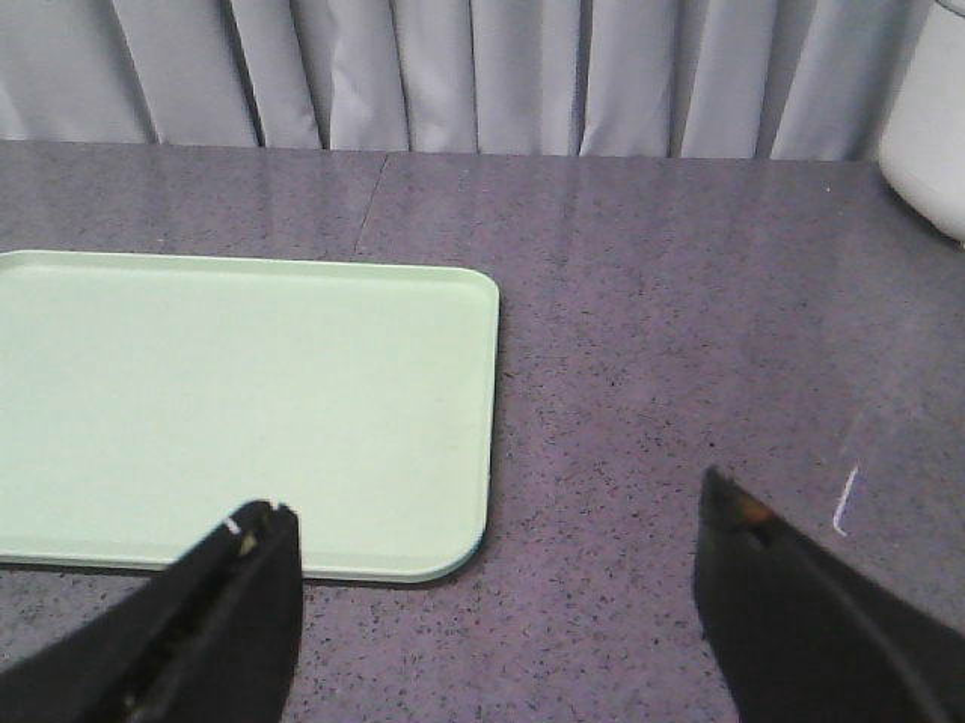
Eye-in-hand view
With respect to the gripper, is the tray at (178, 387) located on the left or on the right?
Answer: Left, no doubt.
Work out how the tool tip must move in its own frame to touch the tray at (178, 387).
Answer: Move the gripper 7.1in to the left, 4.2in down and 11.9in forward.
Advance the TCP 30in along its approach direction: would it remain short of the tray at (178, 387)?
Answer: no
